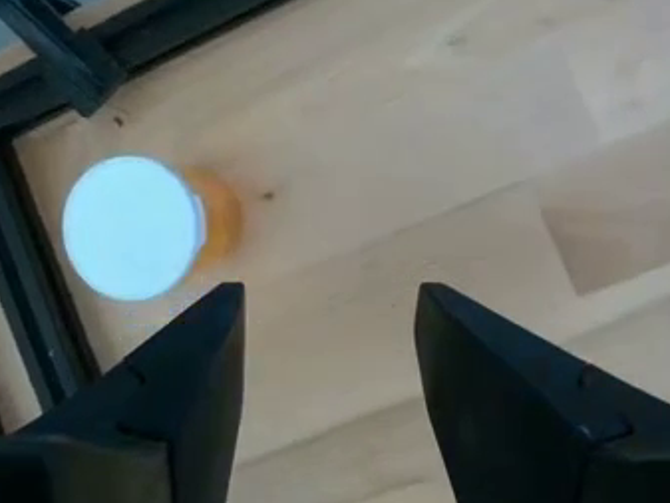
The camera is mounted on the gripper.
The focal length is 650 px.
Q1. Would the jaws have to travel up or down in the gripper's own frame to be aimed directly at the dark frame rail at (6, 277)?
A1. down

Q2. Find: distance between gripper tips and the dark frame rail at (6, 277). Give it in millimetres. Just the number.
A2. 192

